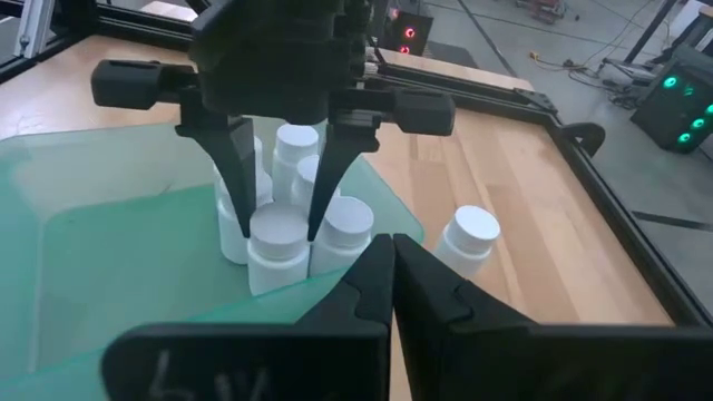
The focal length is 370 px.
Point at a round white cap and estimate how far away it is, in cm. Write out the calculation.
Pixel: (474, 227)
Opposite edges: (453, 218), (491, 241)
Span in pixels = √((491 - 453)² + (241 - 218)²) = 44 px
Real span ≈ 3.2 cm
Depth = focal length · real span / span in pixels = 370 · 3.2 / 44 = 26.9 cm
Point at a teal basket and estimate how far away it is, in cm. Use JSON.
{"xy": [115, 265], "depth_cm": 26.7}
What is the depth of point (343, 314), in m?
0.064
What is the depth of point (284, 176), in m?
0.321
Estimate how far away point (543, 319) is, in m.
0.310
